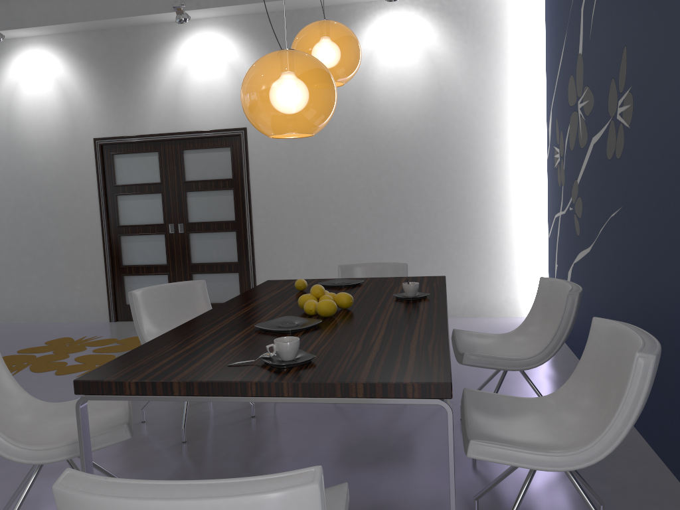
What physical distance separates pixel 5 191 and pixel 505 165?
5.54 metres

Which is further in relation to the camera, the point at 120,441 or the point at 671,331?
the point at 671,331

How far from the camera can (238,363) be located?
187cm

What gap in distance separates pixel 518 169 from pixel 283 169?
2.37 meters

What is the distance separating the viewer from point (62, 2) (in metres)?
6.06

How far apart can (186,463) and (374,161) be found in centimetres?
381

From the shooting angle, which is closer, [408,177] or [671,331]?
[671,331]

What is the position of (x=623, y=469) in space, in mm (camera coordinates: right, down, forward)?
(1288, 974, 2671)

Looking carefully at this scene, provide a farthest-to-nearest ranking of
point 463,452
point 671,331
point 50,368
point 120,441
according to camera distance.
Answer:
point 50,368 → point 463,452 → point 671,331 → point 120,441

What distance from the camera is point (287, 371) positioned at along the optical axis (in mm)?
1758

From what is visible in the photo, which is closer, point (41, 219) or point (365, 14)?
point (365, 14)

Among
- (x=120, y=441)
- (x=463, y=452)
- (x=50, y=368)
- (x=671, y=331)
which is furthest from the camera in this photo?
(x=50, y=368)

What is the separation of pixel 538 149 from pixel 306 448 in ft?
13.0

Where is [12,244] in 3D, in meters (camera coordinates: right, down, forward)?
(-3.77, -0.12, 6.79)

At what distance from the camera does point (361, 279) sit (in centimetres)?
346

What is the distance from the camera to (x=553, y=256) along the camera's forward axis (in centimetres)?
527

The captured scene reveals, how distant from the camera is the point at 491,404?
2221 millimetres

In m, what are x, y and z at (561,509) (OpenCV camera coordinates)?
(0.89, 1.02, 2.37)

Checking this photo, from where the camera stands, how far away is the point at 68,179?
6587 mm

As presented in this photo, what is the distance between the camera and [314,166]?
6106mm

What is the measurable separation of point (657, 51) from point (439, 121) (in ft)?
10.7

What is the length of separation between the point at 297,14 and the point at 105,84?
224cm

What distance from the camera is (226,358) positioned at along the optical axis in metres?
1.94
